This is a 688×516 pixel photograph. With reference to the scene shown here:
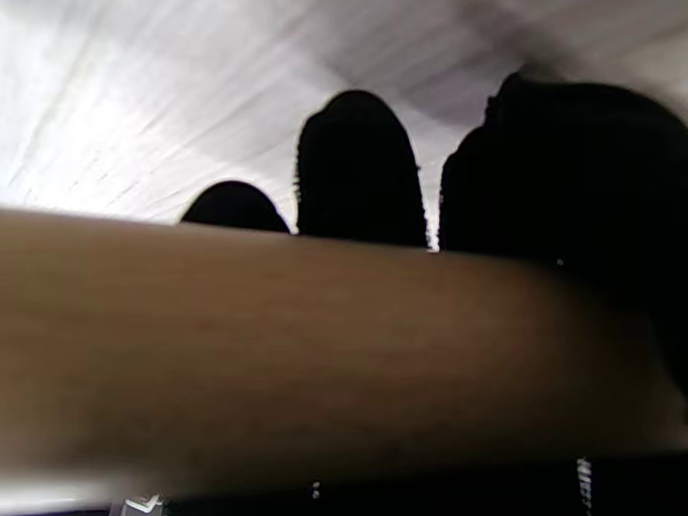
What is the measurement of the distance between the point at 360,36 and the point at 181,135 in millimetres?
70

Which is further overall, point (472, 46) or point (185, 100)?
point (185, 100)

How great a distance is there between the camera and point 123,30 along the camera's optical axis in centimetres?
10.1

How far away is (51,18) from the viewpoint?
10.3 centimetres

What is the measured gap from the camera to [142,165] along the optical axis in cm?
17.0

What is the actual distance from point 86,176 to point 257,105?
9.7cm

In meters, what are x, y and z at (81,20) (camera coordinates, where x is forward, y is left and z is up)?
(0.101, 0.048, 0.044)

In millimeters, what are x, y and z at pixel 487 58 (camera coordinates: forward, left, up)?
(88, -25, 35)

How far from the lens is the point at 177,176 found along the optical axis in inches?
6.86

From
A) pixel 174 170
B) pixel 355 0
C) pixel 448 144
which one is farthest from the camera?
pixel 174 170

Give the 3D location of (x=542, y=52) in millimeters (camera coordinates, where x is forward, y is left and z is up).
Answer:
(83, -33, 34)

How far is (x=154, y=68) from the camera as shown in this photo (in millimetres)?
112

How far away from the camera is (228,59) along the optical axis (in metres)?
0.104

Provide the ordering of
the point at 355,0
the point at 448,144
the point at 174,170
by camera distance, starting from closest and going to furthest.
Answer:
the point at 355,0 → the point at 448,144 → the point at 174,170

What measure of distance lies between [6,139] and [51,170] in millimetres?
23

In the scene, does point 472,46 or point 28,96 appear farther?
point 28,96

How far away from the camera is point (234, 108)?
0.404ft

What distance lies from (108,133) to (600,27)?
0.127 metres

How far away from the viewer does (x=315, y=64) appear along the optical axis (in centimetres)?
9.9

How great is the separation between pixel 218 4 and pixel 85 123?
0.243 feet

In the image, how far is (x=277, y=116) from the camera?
0.122 m

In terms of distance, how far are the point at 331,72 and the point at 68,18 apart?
49 mm
